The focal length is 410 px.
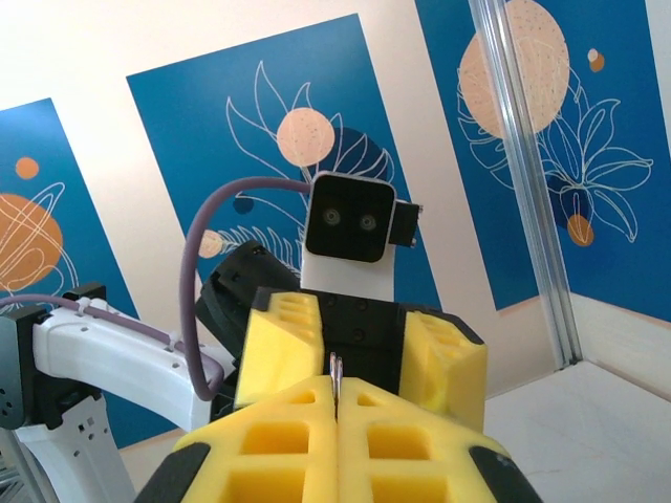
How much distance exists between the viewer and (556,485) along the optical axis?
21.55 inches

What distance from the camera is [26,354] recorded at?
1.149 feet

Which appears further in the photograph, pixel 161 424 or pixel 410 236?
pixel 161 424

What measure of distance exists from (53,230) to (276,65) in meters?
0.472

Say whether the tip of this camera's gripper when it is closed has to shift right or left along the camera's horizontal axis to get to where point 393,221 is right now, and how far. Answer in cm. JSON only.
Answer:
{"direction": "right", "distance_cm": 2.9}

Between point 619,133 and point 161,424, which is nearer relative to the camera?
point 619,133

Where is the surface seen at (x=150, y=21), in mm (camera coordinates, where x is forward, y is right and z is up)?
(676, -303, 381)

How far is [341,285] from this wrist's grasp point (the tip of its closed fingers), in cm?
11.9

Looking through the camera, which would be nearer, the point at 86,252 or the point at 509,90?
the point at 86,252

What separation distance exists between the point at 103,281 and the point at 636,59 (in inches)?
34.18

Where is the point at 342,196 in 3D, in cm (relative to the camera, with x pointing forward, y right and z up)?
(20.3, 0.4, 2.7)

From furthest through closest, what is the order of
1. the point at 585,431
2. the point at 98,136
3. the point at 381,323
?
the point at 98,136 → the point at 585,431 → the point at 381,323

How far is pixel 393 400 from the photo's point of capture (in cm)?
7.9

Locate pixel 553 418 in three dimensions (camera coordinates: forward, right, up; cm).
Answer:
(67.2, 36.2, -27.5)

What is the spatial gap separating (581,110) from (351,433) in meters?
0.734

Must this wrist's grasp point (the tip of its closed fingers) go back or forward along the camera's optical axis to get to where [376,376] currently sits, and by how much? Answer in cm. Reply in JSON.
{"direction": "forward", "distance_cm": 10.4}

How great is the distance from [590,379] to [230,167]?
0.751 meters

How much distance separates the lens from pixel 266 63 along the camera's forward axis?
2.333 ft

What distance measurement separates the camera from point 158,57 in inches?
26.93

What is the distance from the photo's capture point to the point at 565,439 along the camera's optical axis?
2.034 feet

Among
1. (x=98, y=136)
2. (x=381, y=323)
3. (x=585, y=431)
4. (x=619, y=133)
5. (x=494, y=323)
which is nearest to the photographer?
(x=381, y=323)

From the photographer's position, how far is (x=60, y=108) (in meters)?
0.671

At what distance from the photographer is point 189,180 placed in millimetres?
714

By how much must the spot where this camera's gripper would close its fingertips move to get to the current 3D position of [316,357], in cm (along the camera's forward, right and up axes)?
(2.4, -0.6, 0.3)

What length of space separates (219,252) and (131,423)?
356mm

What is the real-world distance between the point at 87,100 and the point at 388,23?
0.533 metres

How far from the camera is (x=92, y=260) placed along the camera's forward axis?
2.314 ft
